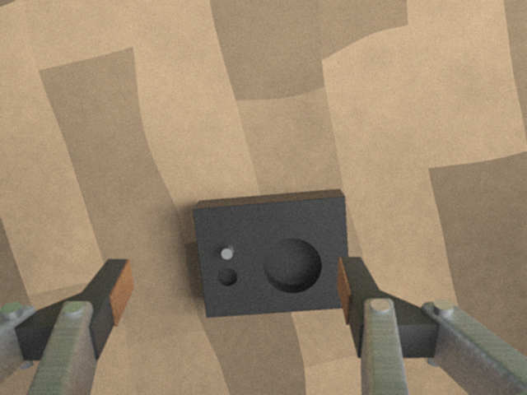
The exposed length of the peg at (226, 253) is 0.7 centimetres.
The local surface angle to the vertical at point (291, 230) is 90°.
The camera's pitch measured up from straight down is 12°.
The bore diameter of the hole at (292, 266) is 3.5 centimetres.
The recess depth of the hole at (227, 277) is 0.6 centimetres.
